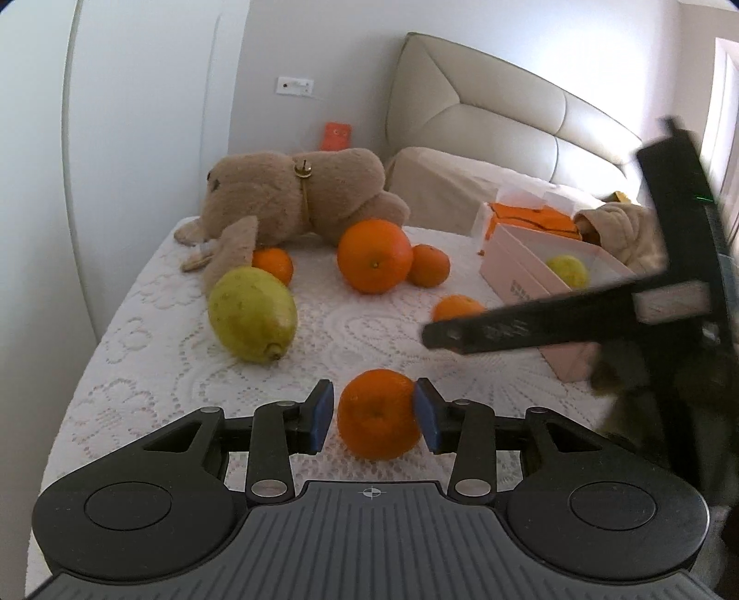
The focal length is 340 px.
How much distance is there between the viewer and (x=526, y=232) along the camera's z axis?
39.1cm

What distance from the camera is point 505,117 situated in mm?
1422

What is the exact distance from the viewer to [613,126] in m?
1.501

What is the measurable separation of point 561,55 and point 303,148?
1.543 meters

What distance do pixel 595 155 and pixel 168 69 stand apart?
6.935 ft

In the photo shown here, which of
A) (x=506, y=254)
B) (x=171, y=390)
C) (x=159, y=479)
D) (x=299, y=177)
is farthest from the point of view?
(x=506, y=254)

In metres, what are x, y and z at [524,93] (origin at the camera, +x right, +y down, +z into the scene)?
(0.766, -1.046, 1.353)

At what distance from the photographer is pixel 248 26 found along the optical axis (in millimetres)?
1130

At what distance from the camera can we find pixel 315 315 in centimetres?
28.1

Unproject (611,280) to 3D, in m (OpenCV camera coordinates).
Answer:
(0.339, -0.035, 0.401)

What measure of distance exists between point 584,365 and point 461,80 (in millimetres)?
1508

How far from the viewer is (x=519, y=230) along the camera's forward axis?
1.275 feet

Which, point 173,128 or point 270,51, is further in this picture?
point 270,51

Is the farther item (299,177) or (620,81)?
(620,81)

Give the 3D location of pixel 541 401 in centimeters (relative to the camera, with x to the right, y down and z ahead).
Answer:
(13.2, 7.4, 23.6)

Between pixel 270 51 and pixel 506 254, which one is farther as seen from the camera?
pixel 270 51

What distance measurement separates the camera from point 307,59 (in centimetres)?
128.0

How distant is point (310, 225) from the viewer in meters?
0.349

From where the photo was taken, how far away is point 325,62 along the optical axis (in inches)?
51.16

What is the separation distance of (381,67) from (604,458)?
171.7 centimetres

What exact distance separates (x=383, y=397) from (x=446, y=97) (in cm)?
156.5

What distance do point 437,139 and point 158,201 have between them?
3.829 feet

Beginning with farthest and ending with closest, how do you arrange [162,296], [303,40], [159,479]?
[303,40] > [162,296] > [159,479]
